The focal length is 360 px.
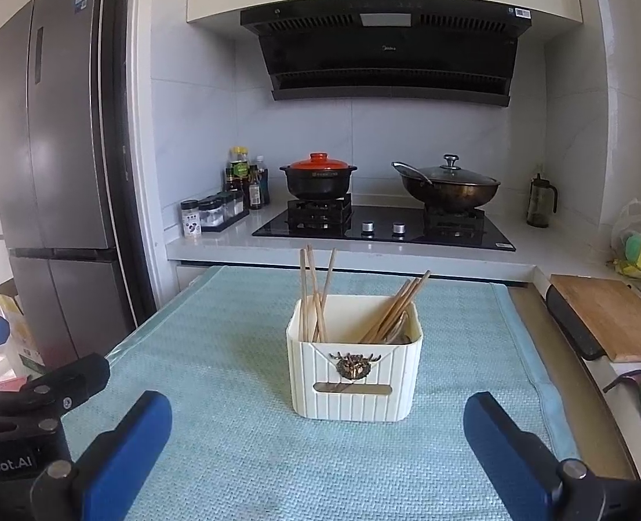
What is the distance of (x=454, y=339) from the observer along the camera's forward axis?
60.7cm

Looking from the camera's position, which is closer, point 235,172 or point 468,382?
point 468,382

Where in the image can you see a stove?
[383, 229]

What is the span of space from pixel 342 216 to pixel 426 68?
610 mm

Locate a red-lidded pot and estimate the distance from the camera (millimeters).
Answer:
(319,174), 1079 millimeters

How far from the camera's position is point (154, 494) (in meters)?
0.311

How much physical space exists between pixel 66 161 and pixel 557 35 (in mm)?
1719

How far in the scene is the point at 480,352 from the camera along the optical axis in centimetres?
56.6

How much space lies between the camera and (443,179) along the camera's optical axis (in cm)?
94.4

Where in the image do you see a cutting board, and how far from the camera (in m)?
[618,319], 0.475 m

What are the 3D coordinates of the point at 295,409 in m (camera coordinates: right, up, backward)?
(-0.033, -0.199, -0.448)

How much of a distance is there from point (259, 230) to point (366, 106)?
2.157 feet

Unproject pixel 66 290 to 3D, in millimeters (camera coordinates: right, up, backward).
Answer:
(-981, -97, -1122)

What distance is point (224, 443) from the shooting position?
0.400m

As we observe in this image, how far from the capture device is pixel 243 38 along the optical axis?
1245mm

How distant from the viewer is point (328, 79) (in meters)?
1.185

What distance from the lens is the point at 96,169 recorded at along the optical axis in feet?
2.967

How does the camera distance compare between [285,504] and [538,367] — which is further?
[538,367]

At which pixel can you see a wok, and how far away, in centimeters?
(450, 185), 94.2 centimeters

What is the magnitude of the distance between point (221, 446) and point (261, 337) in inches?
10.20
